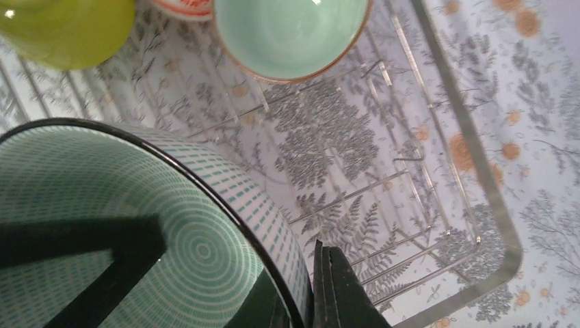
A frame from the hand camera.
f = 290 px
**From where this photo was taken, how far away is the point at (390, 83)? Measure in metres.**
0.306 metres

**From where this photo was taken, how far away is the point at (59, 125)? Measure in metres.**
0.075 metres

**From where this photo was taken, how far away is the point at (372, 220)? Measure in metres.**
0.306 metres

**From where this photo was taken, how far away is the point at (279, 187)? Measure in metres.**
0.296 metres

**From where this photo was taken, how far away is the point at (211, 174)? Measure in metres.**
0.070 metres

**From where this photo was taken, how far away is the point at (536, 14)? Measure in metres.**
0.322 metres

